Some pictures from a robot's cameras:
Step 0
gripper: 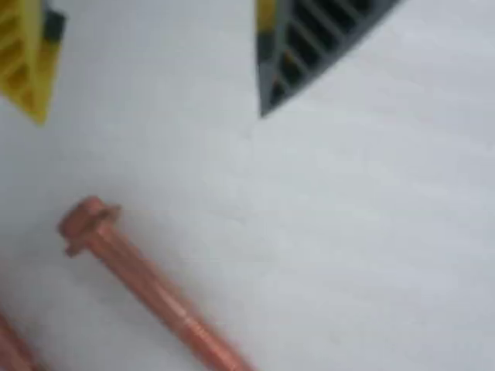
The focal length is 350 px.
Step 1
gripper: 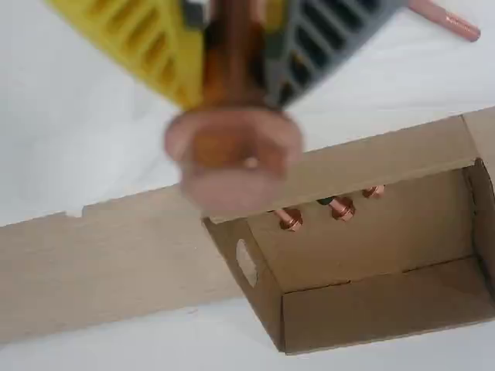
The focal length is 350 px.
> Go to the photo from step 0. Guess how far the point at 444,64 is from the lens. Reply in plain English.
The camera is 22.5cm from the point at 444,64.
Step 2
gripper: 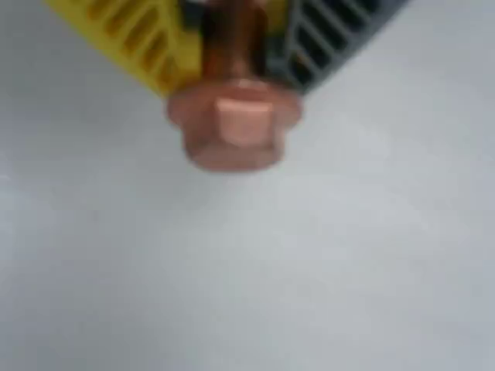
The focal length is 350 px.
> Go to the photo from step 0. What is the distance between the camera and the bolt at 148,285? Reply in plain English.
Somewhere near 19.6cm.
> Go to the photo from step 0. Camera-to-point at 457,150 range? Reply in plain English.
Somewhere near 22.3cm.
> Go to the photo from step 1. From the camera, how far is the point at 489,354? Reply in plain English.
Its depth is about 34.8cm.
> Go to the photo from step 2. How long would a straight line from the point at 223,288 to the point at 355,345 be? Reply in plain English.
~6.0cm
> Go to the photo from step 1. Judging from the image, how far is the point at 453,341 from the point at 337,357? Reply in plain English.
Roughly 12.0cm in a straight line.
